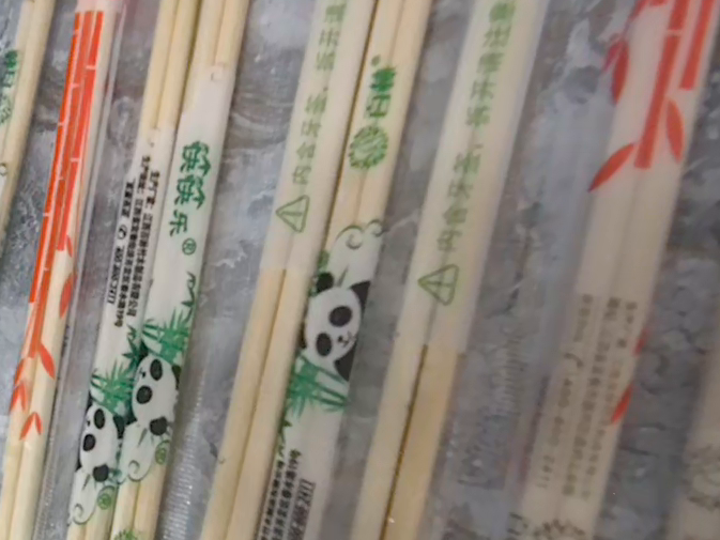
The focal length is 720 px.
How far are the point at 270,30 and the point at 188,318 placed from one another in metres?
0.06

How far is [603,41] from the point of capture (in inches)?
5.99

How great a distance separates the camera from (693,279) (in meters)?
0.14

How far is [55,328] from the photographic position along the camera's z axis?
160 millimetres

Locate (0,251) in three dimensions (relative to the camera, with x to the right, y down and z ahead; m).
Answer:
(-0.092, -0.006, 0.172)

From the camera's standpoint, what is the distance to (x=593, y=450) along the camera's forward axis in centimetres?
13.6

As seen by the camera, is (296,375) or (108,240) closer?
(296,375)

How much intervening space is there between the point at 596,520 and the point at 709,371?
28 millimetres

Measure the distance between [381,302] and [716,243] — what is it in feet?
0.17

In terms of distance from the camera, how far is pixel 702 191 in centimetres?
14.6

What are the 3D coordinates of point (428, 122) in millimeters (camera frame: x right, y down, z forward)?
(11, -26, 158)

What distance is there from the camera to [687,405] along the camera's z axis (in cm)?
14.0

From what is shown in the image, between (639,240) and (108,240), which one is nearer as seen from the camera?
(639,240)

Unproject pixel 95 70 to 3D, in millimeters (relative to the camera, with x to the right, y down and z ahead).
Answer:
(-63, -46, 170)

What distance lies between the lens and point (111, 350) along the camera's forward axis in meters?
0.16

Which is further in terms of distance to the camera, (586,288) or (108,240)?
(108,240)

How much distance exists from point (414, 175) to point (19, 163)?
0.10m

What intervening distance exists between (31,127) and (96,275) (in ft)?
0.14

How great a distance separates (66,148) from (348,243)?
2.88 inches

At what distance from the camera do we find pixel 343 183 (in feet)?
0.51

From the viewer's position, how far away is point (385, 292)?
0.500ft
